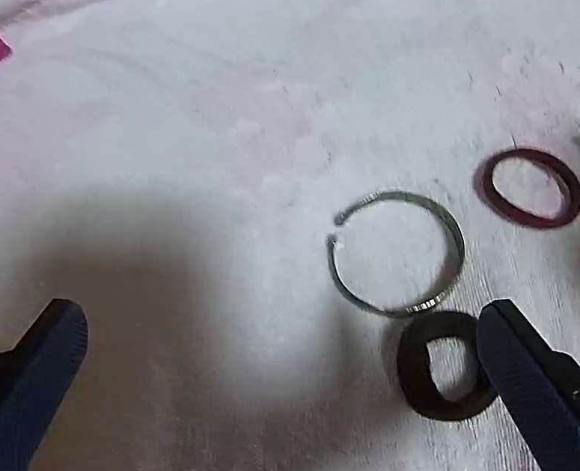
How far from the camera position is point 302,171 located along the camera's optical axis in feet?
0.751

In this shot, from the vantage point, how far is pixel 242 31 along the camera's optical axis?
0.311 metres

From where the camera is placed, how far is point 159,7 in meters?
0.352

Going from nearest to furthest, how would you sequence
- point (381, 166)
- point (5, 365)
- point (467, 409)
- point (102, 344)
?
point (5, 365), point (467, 409), point (102, 344), point (381, 166)

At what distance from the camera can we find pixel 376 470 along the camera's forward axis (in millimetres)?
149

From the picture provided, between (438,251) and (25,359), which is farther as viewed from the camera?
(438,251)

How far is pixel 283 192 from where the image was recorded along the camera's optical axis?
0.729ft

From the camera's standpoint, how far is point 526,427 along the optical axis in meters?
0.083

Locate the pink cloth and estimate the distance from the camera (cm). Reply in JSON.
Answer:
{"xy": [204, 76], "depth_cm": 27.8}

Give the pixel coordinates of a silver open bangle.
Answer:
[395, 252]

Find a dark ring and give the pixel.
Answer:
[444,368]

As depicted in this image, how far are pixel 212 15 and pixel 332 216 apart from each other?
218 mm

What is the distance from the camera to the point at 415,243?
203 millimetres

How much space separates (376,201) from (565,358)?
5.61 inches

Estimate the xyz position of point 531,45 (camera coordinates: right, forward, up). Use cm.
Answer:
(17.7, 27.8, 13.1)

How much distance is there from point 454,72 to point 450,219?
0.115 metres

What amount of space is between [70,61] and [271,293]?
255 mm

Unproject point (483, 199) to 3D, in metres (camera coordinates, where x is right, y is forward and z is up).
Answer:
(0.095, 0.212, 0.016)

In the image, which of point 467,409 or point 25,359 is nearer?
point 25,359

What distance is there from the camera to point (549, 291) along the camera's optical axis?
18.1 cm
